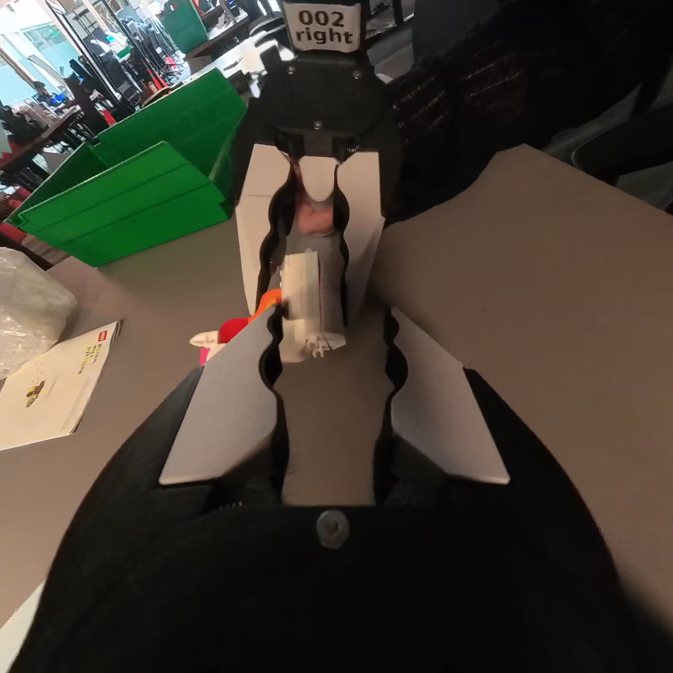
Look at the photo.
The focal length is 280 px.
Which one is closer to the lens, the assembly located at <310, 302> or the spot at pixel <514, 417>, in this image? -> spot at pixel <514, 417>
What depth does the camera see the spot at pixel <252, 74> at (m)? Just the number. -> 1.199
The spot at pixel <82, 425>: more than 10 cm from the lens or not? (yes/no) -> Yes.
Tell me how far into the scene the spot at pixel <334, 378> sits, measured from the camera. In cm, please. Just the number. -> 19.3
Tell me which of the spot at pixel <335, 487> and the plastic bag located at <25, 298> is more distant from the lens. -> plastic bag located at <25, 298>
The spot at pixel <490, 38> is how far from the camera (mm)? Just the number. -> 229
